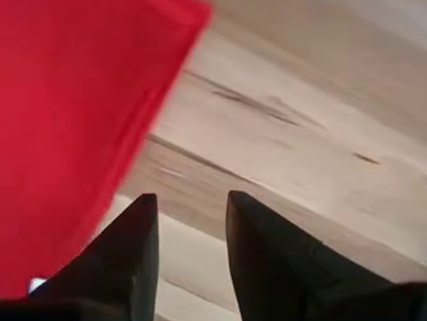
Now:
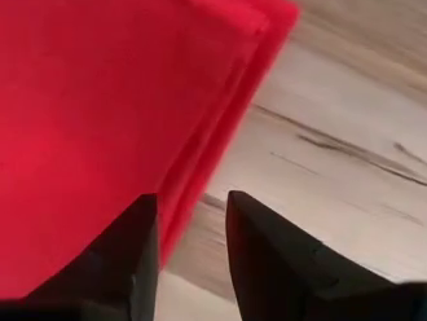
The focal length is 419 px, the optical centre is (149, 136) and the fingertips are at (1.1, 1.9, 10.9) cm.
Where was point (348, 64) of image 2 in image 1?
[242, 43]
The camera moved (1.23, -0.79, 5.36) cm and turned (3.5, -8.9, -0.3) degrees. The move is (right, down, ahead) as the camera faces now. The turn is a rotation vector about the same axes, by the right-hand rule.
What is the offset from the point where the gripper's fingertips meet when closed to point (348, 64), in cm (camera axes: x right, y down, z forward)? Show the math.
Same point in image 1: (242, 43)
Lens distortion: small
Corrected for the turn = (242, 43) rotated by (-3.5, 8.9, 0.3) degrees = (312, 66)
Shift in x = 312 - 348 = -36 px
Pixels from centre = 312 - 149 = 163 px
Depth = (focal length * move right - pixels from centre * move ahead) / shift = (419 * 1.23 - 163 * 5.36) / (-36) = (515.37 - 873.68) / (-36) = -358.31 / (-36) = 10.0 cm
Right of the camera = (x - centre x) * depth / focal length = (348 - 149) * 10.0 / 419 = 4.7 cm
Down from the camera = (y - centre y) * depth / focal length = (64 - 136) * 10.0 / 419 = -1.7 cm
Offset = (right, down, depth) - fingertips = (4.7, -1.7, 10.0) - (1.1, 1.9, 10.9) = (3.6, -3.6, -0.9) cm
Between the fingers? no
